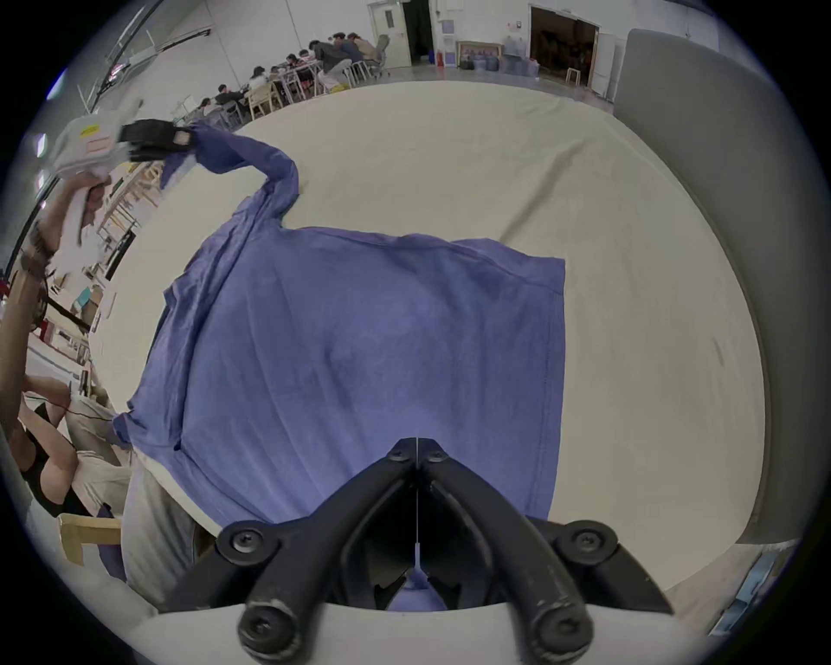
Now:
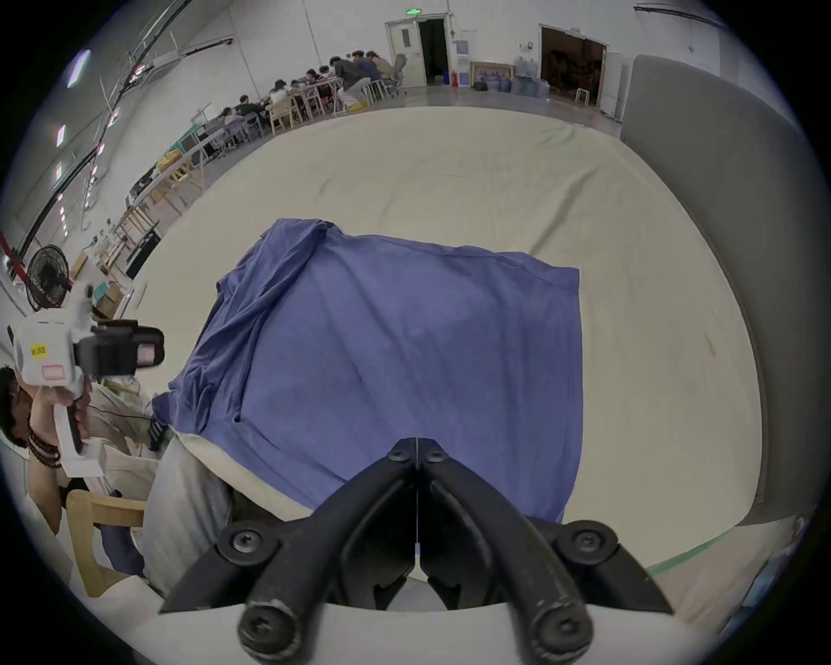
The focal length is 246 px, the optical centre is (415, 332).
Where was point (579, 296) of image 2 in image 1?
[564, 297]
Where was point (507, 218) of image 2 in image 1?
[475, 196]
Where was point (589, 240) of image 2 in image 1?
[578, 221]
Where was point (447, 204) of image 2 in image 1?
[402, 183]
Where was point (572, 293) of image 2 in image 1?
[554, 292]
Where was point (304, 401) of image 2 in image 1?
[229, 432]
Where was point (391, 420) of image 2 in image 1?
[314, 462]
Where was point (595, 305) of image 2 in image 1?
[585, 308]
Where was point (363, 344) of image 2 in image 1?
[286, 366]
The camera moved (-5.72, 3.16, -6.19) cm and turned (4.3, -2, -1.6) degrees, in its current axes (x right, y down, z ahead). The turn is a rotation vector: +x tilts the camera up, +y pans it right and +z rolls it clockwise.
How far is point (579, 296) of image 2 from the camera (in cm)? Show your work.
Match in image 1: (564, 297)
Lens distortion: too large to triangulate
Depth by eye: about 27.5 cm
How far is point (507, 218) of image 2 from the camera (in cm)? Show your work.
Match in image 1: (475, 196)
Lens distortion: too large to triangulate
Depth by eye: about 35.9 cm
